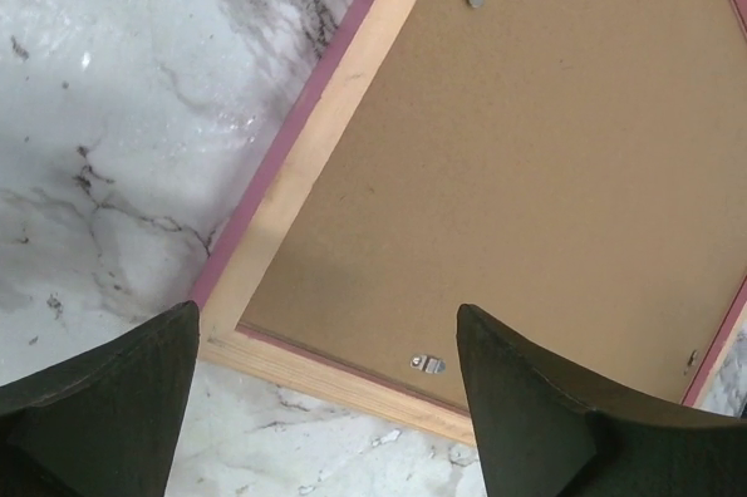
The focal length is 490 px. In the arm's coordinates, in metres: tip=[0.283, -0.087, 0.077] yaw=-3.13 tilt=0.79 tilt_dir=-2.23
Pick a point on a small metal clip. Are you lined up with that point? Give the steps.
Small metal clip: pixel (427, 364)
Spot straight below the gripper: (264, 271)
Gap right in the picture ≈ 0.091 m
Gap up in the picture ≈ -0.070 m
Picture right, in the arm's axes = (cos(yaw), sin(yaw)) = (cos(-3.13), sin(-3.13)) = (-1.000, -0.012)
Picture up, in the arm's axes = (-sin(yaw), cos(yaw)) = (0.012, -1.000)
Move = gap right × picture right + gap up × picture up = 0.091 × (-1.000, -0.012) + (-0.070) × (0.012, -1.000) = (-0.092, 0.069) m
Goal = tip + move = (0.283, -0.087) + (-0.092, 0.069) = (0.191, -0.018) m
Distance to move = √((-0.092)² + 0.069²) = 0.115 m
Lined up (within 0.02 m)? 0.115 ≥ 0.02, so no
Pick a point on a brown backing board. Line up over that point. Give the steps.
Brown backing board: pixel (539, 158)
Spot straight below the gripper: (264, 271)
Gap right in the picture ≈ 0.159 m
Gap up in the picture ≈ 0.035 m
Picture right, in the arm's axes = (cos(yaw), sin(yaw)) = (cos(-3.13), sin(-3.13)) = (-1.000, -0.012)
Picture up, in the arm's axes = (-sin(yaw), cos(yaw)) = (0.012, -1.000)
Move = gap right × picture right + gap up × picture up = 0.159 × (-1.000, -0.012) + 0.035 × (0.012, -1.000) = (-0.159, -0.037) m
Goal = tip + move = (0.283, -0.087) + (-0.159, -0.037) = (0.124, -0.124) m
Distance to move = √((-0.159)² + (-0.037)²) = 0.163 m
Already lined up (within 0.02 m)? 0.163 ≥ 0.02, so no
